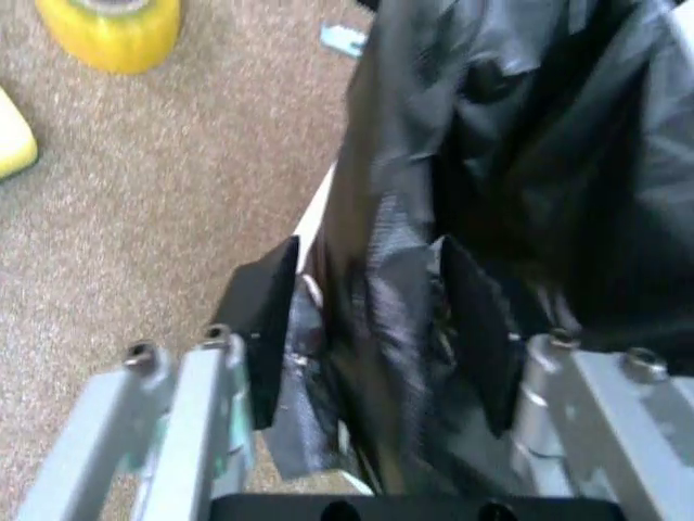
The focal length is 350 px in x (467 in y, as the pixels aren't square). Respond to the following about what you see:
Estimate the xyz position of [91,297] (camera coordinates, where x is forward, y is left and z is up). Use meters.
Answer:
(0.287, 0.208, -0.021)

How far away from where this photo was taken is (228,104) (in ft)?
1.210

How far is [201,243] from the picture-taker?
13.13 inches

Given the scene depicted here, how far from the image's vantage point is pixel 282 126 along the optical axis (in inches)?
15.42

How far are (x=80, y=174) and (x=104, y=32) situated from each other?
93 mm

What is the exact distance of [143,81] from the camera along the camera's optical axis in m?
0.334

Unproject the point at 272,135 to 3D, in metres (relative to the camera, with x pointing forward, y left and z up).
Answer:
(0.385, 0.079, 0.106)

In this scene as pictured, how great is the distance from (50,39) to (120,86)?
2.31 inches

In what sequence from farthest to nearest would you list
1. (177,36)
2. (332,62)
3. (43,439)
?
(332,62) → (177,36) → (43,439)

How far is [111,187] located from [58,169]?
39 mm

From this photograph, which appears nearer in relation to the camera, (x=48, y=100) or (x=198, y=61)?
(x=48, y=100)

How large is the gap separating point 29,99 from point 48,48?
0.040 meters

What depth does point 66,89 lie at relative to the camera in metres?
0.305

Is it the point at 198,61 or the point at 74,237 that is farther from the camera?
the point at 198,61

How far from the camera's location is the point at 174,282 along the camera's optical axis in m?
0.316

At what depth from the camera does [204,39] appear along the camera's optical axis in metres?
0.368

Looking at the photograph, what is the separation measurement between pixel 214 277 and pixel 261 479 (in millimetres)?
146

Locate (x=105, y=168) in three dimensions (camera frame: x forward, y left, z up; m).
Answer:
(0.308, 0.211, 0.063)

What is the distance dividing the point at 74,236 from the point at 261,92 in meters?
0.207

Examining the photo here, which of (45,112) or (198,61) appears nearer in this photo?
(45,112)

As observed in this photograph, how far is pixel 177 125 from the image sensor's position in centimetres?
34.2

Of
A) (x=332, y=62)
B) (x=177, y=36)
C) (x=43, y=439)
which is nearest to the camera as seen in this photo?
(x=43, y=439)

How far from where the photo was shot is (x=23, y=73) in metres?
0.294
